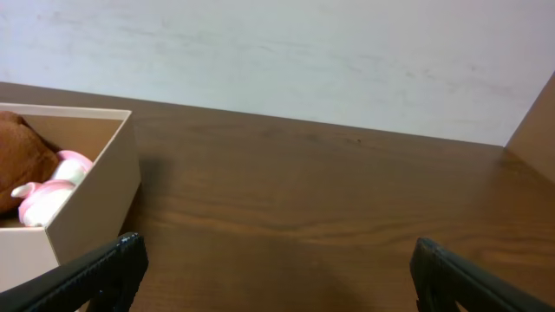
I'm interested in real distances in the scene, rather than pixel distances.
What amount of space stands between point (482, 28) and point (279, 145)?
437 mm

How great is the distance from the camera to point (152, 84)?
0.58 metres

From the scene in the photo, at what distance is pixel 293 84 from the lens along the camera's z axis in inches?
22.73

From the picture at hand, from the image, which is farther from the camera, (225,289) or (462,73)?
(462,73)

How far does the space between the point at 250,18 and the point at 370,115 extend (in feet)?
1.04

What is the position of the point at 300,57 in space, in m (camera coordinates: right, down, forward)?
(0.050, -0.190, 0.550)

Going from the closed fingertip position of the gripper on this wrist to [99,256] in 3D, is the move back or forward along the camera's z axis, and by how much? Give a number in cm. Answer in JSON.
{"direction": "back", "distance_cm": 1.7}

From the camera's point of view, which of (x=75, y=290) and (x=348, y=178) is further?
(x=348, y=178)

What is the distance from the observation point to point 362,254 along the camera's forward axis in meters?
0.32

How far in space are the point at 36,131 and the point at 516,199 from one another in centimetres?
69.0

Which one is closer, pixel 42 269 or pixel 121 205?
pixel 42 269

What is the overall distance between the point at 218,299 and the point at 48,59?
60.2cm

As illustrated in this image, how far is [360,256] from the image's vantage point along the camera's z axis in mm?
316

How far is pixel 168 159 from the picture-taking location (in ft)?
1.40

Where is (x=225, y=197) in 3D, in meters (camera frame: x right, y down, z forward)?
(-0.066, 0.056, 0.371)

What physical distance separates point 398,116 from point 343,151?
0.594 feet

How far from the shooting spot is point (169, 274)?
26.7 cm

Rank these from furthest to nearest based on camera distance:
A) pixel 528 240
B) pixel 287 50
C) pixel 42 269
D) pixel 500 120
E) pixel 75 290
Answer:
pixel 500 120 > pixel 287 50 > pixel 528 240 > pixel 42 269 > pixel 75 290

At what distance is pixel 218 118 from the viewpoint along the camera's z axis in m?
0.57

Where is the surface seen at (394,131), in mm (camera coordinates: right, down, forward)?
(266, -53, 628)

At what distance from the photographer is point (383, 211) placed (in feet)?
1.28

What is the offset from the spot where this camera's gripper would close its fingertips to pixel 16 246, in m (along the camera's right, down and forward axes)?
(-0.158, 0.021, 0.076)

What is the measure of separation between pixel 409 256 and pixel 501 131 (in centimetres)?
49.1

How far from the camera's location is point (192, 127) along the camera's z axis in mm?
522

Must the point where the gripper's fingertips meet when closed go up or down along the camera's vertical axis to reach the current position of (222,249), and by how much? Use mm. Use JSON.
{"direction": "down", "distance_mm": 66}

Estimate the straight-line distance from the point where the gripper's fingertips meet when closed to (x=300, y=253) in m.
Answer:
0.23

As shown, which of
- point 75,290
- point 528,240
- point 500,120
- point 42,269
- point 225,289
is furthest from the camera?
point 500,120
